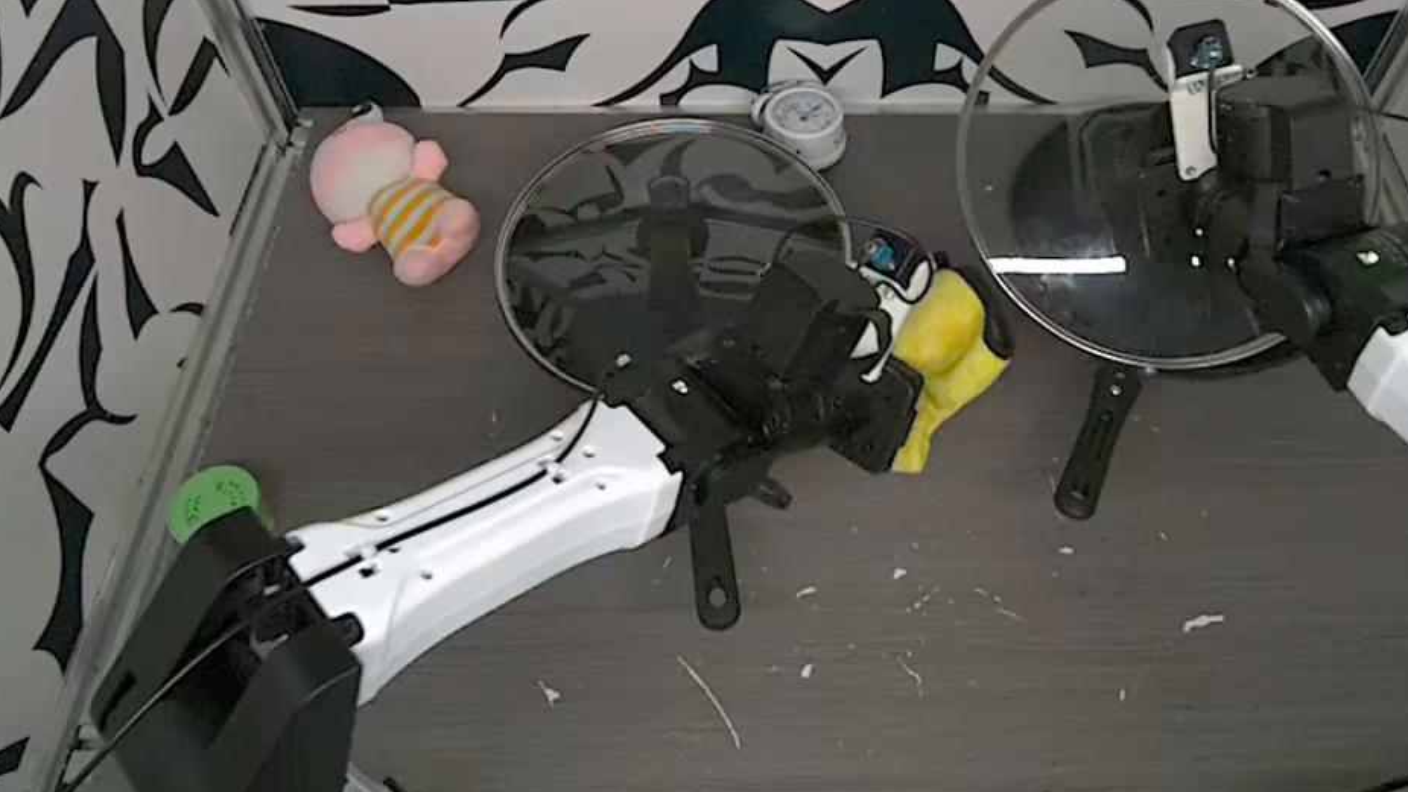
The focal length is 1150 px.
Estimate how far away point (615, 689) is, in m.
0.858
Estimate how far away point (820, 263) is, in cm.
65.2
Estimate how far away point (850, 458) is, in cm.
73.4
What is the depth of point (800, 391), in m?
0.641
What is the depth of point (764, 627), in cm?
90.0
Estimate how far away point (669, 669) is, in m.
0.867
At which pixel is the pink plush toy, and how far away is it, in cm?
(383, 187), 108.0 cm
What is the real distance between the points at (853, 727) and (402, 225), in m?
0.586
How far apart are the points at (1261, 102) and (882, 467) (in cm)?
31.1
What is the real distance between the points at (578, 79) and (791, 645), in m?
0.647
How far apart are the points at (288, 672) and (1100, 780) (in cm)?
61.1
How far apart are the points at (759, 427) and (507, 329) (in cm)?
39.2
